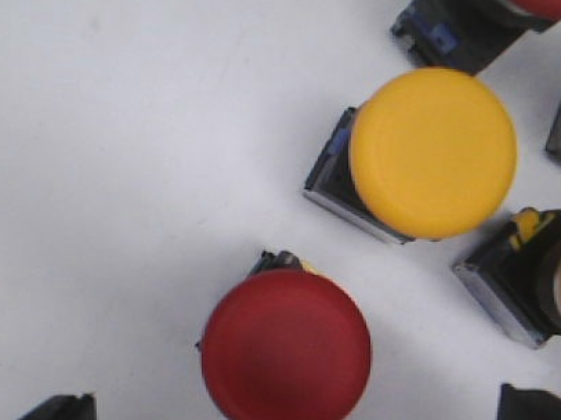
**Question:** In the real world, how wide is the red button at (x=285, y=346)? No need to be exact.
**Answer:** 4 centimeters

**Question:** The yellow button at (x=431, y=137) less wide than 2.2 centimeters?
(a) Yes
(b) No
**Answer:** b

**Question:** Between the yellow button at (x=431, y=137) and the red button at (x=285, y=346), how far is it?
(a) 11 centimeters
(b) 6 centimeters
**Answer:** b

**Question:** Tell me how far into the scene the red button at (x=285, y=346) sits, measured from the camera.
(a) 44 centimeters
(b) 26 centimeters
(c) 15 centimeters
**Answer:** c

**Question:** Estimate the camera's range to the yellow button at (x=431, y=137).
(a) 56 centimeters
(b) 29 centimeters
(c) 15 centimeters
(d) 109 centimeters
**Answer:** c

